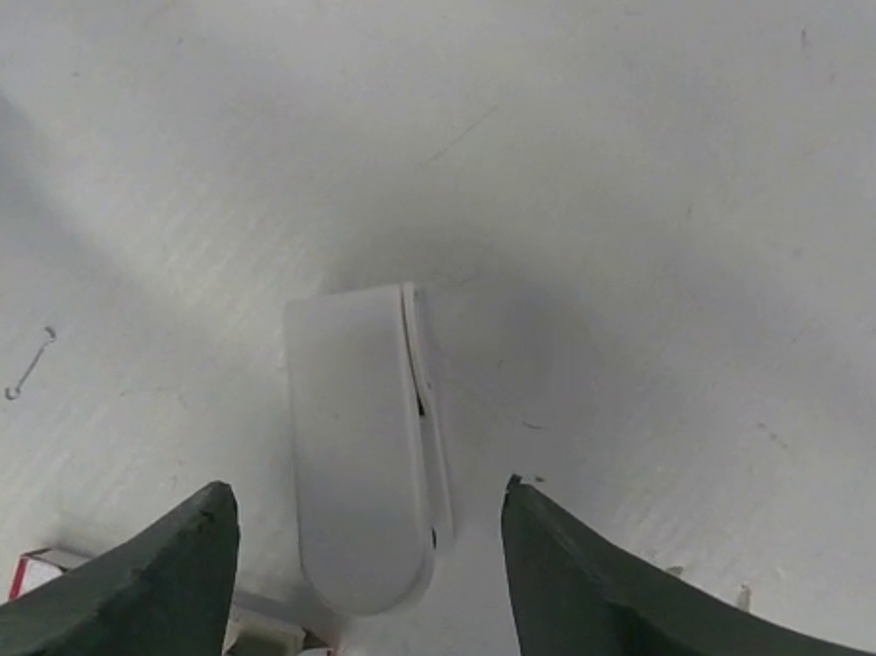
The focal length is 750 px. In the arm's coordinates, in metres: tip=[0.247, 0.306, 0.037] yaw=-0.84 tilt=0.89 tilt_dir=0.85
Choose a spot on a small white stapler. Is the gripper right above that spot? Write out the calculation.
Small white stapler: pixel (372, 444)
Spot straight below the gripper: (370, 498)
Error right in the picture ~ 0.002 m
Error up in the picture ~ 0.011 m
Picture right, in the arm's axes = (cos(yaw), sin(yaw)) = (cos(-0.84), sin(-0.84)) = (0.667, -0.745)
Picture up, in the arm's axes = (-sin(yaw), cos(yaw)) = (0.745, 0.667)
Move = error right * picture right + error up * picture up = 0.002 * (0.667, -0.745) + 0.011 * (0.745, 0.667) = (0.010, 0.006) m
Target = tip + move = (0.247, 0.306) + (0.010, 0.006) = (0.257, 0.312) m
Length of the move = sqrt(0.010**2 + 0.006**2) = 0.012 m
Lined up (within 0.02 m)? 0.012 < 0.02, so yes
